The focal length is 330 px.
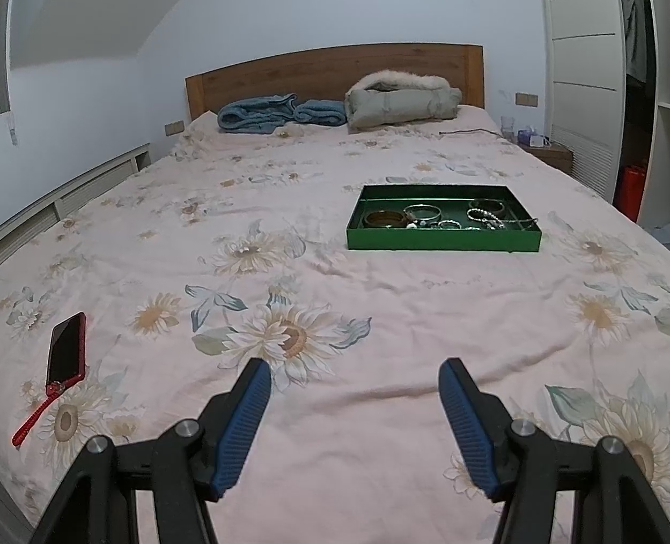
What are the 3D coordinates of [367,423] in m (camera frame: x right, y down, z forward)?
(0.025, 0.125, 0.251)

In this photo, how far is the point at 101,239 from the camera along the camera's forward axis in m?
0.701

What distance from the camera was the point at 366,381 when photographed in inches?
11.25

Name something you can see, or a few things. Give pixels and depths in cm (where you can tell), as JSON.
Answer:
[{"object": "red case", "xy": [66, 349]}, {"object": "green tray", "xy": [443, 241], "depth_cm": 46.3}, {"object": "grey coat", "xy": [403, 100], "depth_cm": 133.7}]

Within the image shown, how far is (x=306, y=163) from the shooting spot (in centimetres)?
101.9

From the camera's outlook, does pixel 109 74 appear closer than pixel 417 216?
No

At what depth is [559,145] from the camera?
61.36 inches

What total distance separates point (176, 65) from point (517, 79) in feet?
7.365

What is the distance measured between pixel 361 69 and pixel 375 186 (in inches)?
55.79

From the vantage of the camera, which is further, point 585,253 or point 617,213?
point 617,213

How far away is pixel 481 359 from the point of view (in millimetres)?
288

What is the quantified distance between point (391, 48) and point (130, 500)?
2.073 metres

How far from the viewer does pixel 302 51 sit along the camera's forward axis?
5.450ft

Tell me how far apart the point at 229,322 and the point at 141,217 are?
2.032 ft

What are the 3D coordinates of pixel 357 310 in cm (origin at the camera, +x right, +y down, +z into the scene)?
(2.5, 4.4, 37.3)

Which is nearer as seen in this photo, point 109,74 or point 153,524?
point 153,524

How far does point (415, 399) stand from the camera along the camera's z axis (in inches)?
10.46

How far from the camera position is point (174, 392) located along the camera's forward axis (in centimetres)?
28.5
